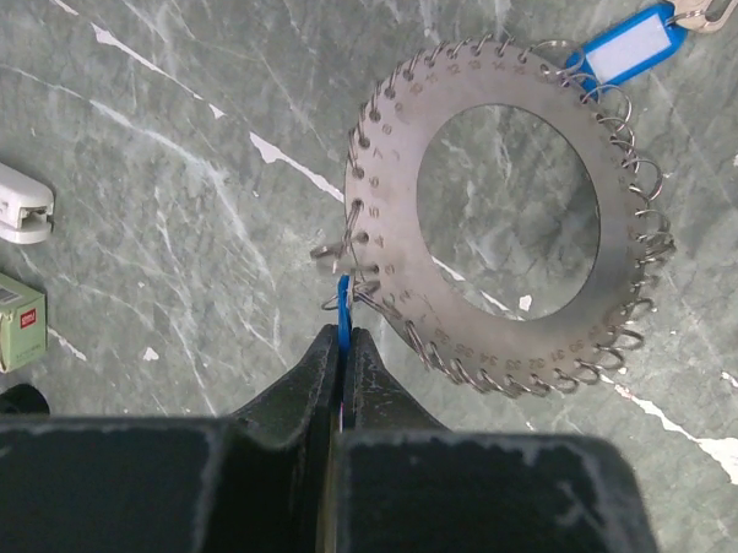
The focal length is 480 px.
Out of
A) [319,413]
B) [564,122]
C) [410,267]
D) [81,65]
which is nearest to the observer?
[319,413]

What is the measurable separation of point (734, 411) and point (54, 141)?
425 millimetres

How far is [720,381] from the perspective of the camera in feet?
0.763

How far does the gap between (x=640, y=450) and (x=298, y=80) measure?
269mm

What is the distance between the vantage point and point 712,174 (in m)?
0.208

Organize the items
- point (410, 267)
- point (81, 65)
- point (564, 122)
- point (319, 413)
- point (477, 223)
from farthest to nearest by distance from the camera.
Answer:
1. point (81, 65)
2. point (477, 223)
3. point (564, 122)
4. point (410, 267)
5. point (319, 413)

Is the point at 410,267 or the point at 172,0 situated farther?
the point at 172,0

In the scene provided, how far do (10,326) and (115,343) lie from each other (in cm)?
6.9

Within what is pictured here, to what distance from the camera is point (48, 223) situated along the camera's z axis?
13.08 inches

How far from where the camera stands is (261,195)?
27.9cm

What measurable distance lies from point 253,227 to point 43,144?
0.531 ft

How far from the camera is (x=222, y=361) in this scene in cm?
32.5

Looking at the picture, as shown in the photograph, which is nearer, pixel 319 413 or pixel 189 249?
pixel 319 413

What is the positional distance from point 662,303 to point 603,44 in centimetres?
12.2

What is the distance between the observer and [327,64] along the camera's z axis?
245 mm

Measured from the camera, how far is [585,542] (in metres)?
0.029

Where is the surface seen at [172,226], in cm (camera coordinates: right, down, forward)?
(-12.5, -3.2, 30.4)

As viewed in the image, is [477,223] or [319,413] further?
[477,223]

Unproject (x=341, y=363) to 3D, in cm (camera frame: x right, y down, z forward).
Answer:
(-0.6, 2.0, 11.0)

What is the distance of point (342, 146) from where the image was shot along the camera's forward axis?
0.838 ft

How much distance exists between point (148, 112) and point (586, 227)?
25.3cm

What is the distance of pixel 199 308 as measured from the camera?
317 millimetres

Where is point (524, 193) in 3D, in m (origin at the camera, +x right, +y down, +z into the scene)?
(0.076, -0.041, 0.235)
